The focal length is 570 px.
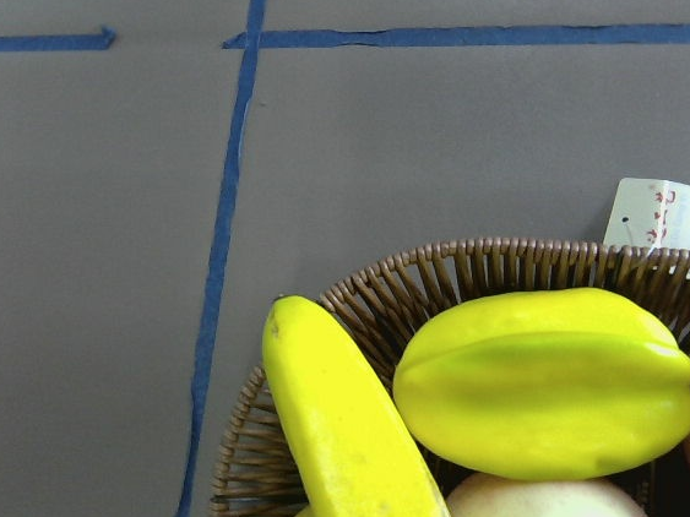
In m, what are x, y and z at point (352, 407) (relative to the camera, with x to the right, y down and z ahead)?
(0.002, 0.047, 0.178)

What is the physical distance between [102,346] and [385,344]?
6.28 inches

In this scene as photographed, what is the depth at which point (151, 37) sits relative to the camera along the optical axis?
1.087 feet

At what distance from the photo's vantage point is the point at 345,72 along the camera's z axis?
0.302 meters

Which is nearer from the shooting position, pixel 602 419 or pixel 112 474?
pixel 602 419

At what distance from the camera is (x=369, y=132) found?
0.293 metres

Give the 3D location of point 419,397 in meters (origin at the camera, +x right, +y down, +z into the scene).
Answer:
(0.026, 0.049, 0.200)

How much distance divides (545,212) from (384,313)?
0.305ft

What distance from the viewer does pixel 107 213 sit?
319 millimetres

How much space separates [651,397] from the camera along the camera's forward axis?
0.187m

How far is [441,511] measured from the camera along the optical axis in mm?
161

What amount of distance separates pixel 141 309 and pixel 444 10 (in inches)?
8.84

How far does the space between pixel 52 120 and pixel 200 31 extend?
0.104 metres

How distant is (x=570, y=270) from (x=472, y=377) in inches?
2.60

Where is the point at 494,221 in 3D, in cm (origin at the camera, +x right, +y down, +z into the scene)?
(7.2, -1.8, 27.3)

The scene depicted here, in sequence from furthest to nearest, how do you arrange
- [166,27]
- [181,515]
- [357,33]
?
[166,27], [357,33], [181,515]

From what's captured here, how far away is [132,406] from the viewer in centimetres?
29.7

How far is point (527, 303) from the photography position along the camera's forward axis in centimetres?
21.5

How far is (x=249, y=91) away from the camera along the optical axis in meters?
0.312

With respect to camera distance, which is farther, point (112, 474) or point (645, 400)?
point (112, 474)

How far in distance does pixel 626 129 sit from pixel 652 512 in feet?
0.551

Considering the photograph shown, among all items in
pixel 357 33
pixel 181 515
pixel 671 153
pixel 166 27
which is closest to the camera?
pixel 671 153

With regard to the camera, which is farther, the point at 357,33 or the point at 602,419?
the point at 357,33
